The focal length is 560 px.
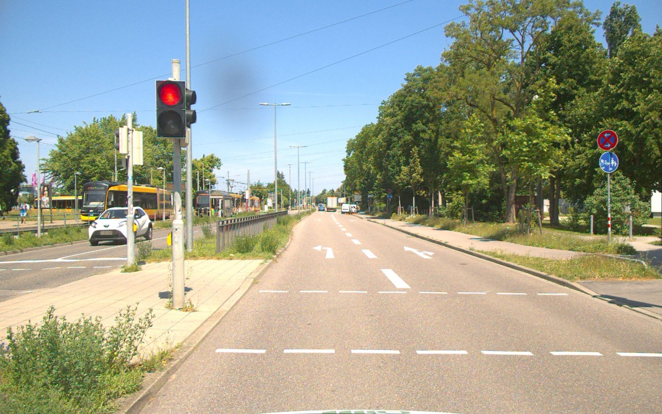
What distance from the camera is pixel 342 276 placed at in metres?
11.8

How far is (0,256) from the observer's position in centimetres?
1865

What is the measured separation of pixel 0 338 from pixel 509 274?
1003 cm

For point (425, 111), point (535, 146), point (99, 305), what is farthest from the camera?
point (425, 111)

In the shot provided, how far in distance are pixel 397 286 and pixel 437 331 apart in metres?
3.65

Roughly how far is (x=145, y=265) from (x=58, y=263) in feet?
12.4

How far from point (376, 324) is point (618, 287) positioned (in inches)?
216

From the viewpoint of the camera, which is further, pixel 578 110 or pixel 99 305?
pixel 578 110

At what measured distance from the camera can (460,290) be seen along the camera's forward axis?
10.1 metres

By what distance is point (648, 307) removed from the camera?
27.7ft

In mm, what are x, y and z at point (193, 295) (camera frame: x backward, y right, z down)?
(-8949, -2301, 1400)

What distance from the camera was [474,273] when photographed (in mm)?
12555

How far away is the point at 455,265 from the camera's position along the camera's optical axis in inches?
562

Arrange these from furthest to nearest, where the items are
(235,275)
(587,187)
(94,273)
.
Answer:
(587,187), (94,273), (235,275)

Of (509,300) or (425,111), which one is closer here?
(509,300)

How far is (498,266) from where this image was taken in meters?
14.1

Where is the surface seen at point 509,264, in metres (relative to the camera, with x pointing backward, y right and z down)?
(-14.32, 4.44, 1.50)

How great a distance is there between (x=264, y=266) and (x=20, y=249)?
1215 cm

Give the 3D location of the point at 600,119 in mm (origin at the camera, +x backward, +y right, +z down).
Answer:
(-33039, 15652, -4782)

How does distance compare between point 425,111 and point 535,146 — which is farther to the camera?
point 425,111

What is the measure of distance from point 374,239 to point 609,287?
1512 centimetres

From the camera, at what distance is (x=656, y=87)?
27691 mm

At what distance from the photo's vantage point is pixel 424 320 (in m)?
7.44
